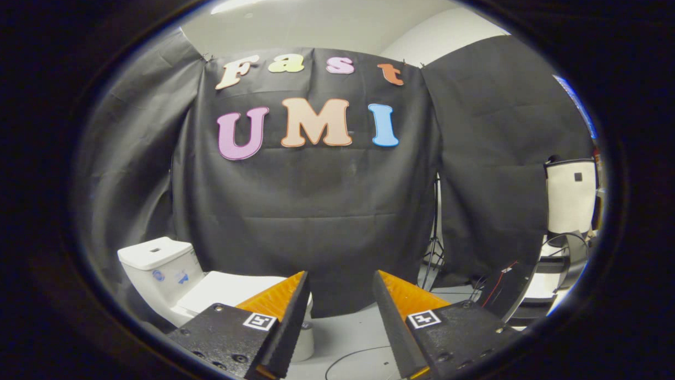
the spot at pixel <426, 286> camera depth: 82 cm.
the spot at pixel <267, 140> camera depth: 75 cm.
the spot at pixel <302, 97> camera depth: 80 cm.
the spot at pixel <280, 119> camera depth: 77 cm.
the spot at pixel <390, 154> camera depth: 88 cm.
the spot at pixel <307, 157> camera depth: 78 cm.
